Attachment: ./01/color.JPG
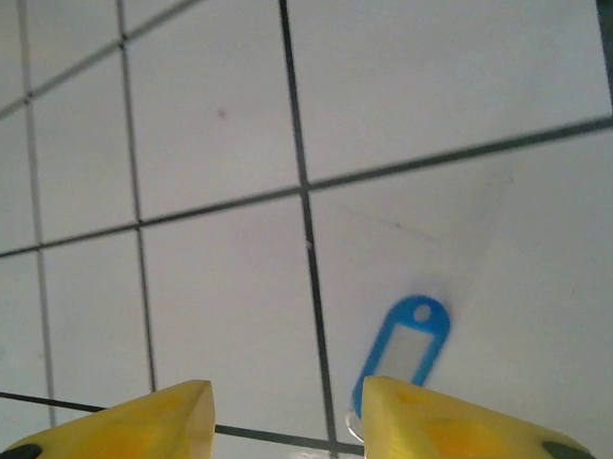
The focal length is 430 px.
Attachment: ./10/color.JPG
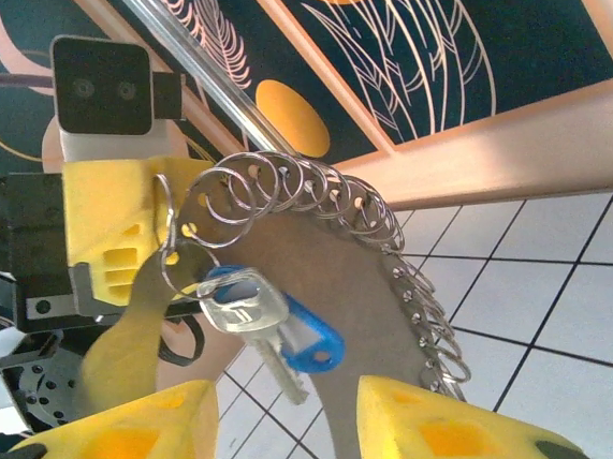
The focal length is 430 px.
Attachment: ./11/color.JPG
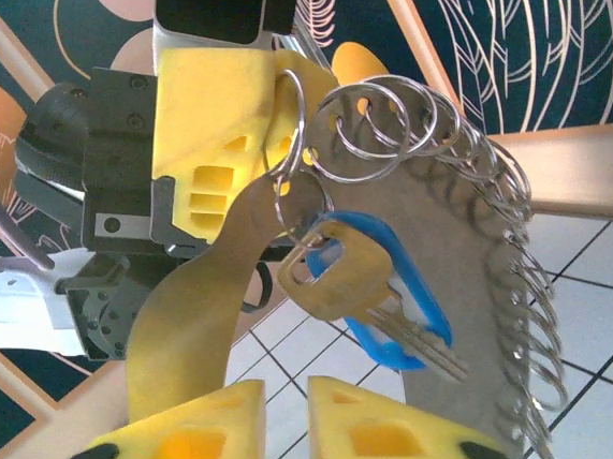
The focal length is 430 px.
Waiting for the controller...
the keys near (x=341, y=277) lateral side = right
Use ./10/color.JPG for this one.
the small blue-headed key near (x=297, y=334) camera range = 13cm
